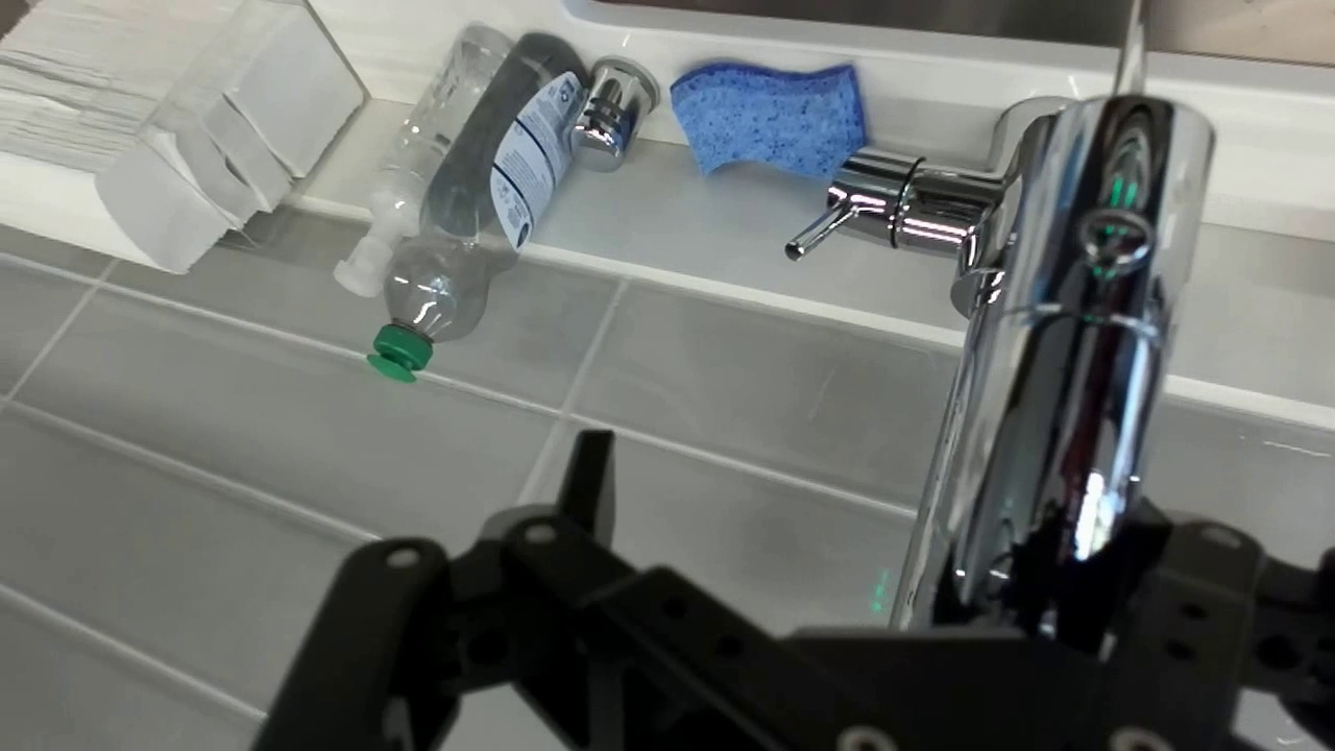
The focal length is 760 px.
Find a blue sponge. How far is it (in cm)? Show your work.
Position in the image: (767, 116)
Edges: (677, 118), (863, 121)
Size in the image = sqrt((863 - 677)**2 + (121 - 118)**2) = 186 px
Actual size ~ 10.8 cm
Depth = focal length * actual size / size in the image = 760 * 10.8 / 186 = 44.1 cm
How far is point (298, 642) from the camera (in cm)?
42.1
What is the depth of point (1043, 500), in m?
0.125
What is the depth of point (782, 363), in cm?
44.5
